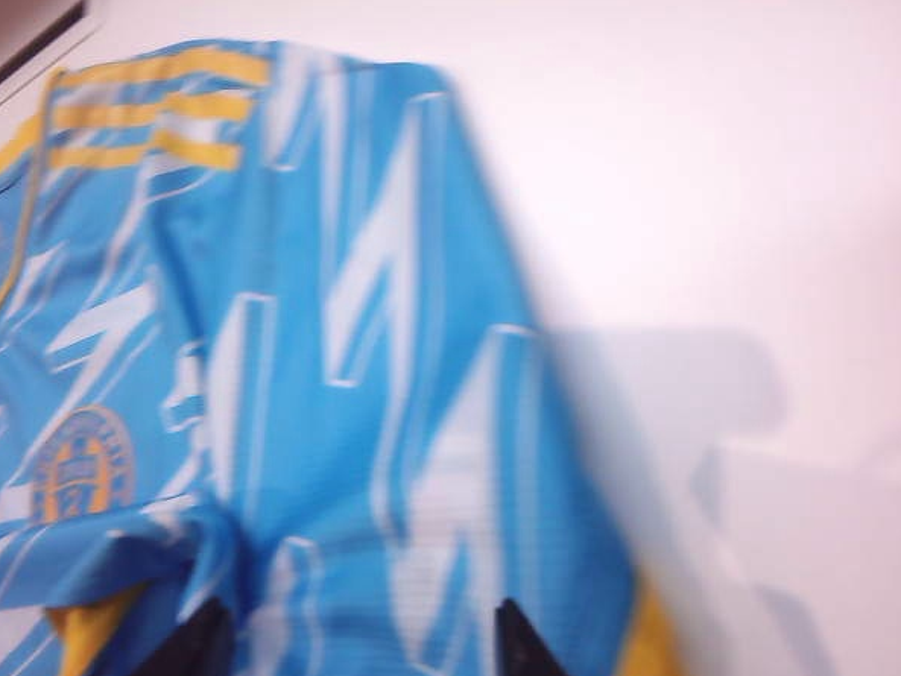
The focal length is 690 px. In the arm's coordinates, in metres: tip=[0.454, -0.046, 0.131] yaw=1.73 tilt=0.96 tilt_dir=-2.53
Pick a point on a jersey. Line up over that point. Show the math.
Jersey: at (331, 374)
Spot straight below the gripper: (594, 598)
Error right in the image: about -0.088 m
Error up in the image: about 0.066 m
Image right, in the arm's axes = (cos(yaw), sin(yaw)) = (cos(1.73), sin(1.73)) = (-0.159, 0.987)
Image up, in the arm's axes = (-sin(yaw), cos(yaw)) = (-0.987, -0.159)
Move = error right * image right + error up * image up = -0.088 * (-0.159, 0.987) + 0.066 * (-0.987, -0.159) = (-0.051, -0.097) m
Goal = tip + move = (0.454, -0.046) + (-0.051, -0.097) = (0.403, -0.143) m
Distance to move = sqrt((-0.051)^2 + (-0.097)^2) = 0.110 m
Lined up already (within 0.02 m)? 0.110 >= 0.02, so no
